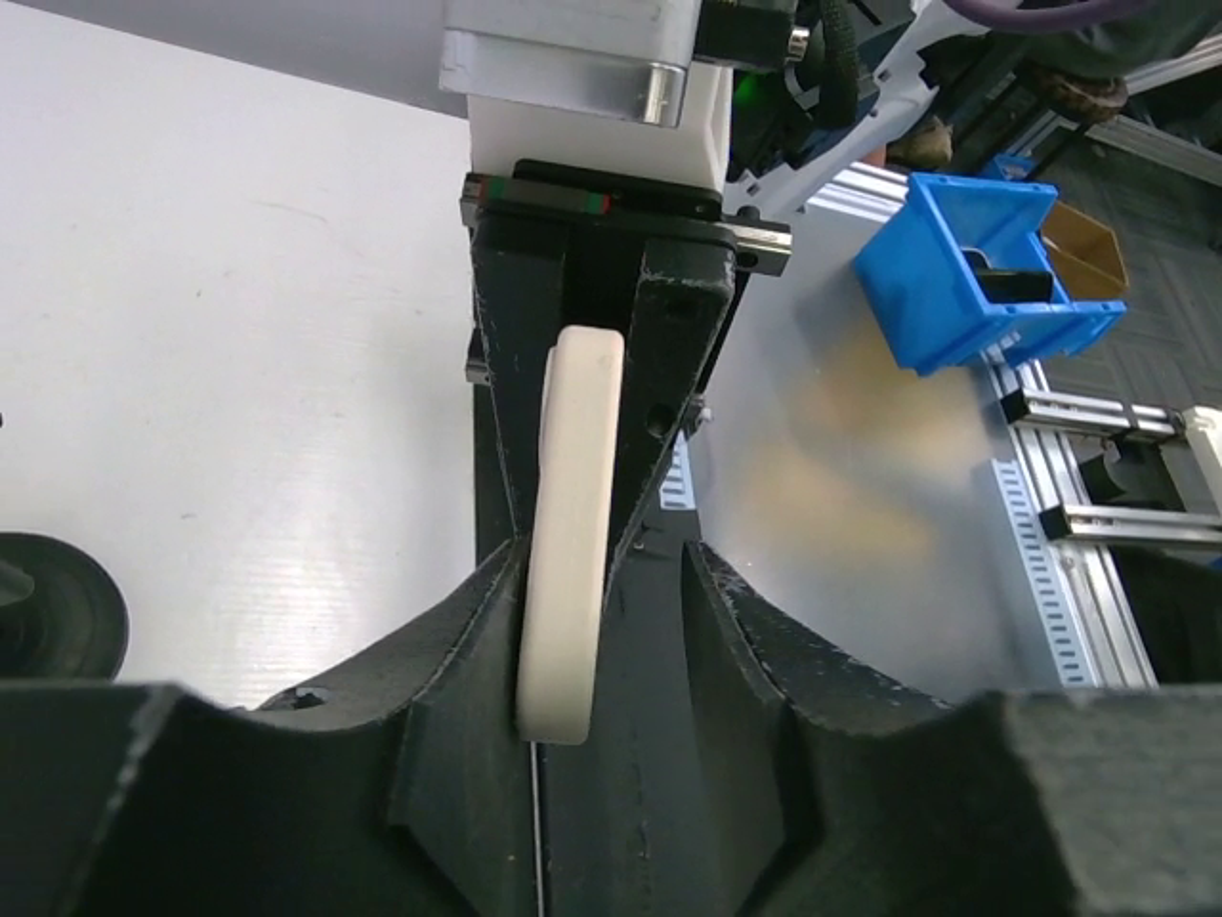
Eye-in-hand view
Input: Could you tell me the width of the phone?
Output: ~13 millimeters
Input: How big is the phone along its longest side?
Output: ~71 millimeters
